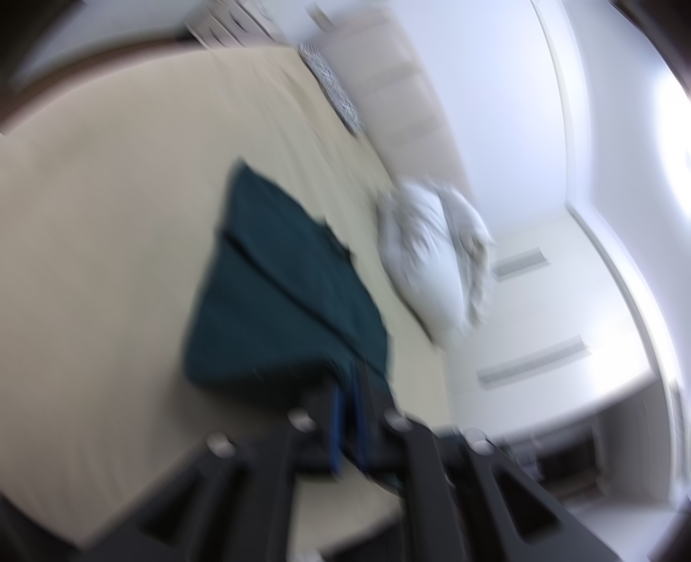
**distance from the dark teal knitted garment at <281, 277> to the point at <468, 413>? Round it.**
~79 inches.

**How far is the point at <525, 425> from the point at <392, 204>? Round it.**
~72 inches.

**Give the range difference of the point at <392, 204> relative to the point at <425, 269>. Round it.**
~14 inches.

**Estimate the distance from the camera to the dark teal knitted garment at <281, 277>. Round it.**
~13 inches.

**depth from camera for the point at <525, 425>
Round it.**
~59 inches.

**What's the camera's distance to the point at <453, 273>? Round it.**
~36 inches.

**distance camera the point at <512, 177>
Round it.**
~75 inches.

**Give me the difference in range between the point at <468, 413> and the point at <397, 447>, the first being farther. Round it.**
~68 inches.

